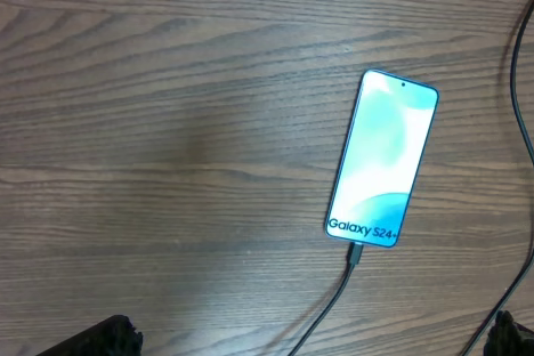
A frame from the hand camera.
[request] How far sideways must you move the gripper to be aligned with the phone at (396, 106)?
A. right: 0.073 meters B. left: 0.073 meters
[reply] A. right: 0.073 meters
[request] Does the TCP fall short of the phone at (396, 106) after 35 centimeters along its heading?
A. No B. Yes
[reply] A. No
